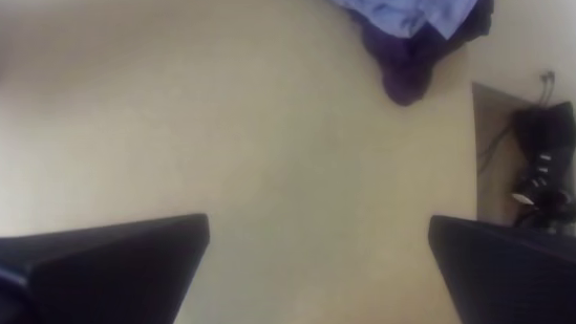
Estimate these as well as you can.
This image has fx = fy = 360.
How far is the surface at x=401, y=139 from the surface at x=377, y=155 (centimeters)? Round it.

3cm.

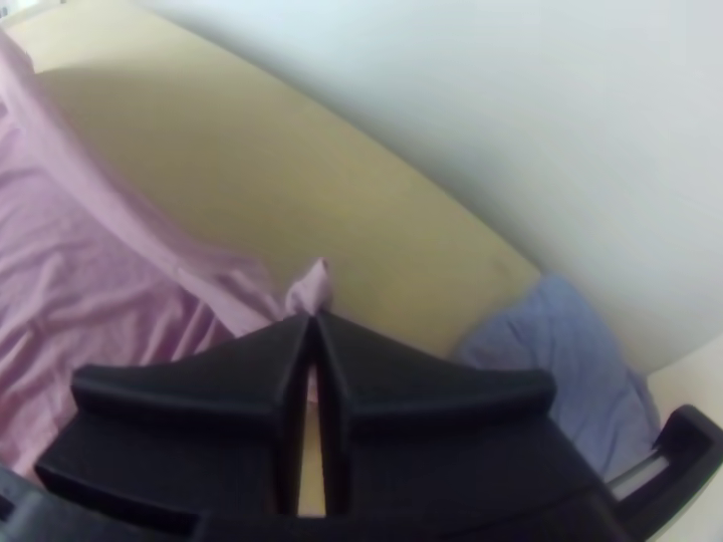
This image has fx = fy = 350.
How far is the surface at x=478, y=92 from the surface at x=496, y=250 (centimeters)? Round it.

25cm.

